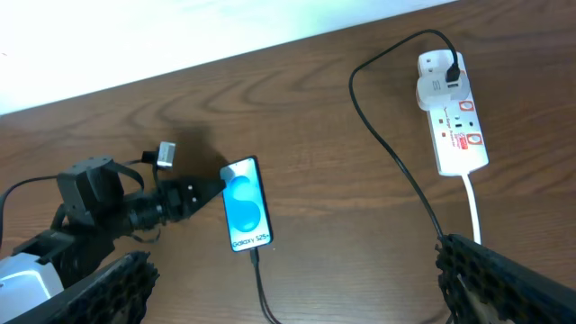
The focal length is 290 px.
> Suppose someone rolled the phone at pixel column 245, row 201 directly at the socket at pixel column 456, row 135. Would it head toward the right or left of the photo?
right
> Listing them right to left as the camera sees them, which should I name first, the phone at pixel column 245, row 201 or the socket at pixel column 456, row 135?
the socket
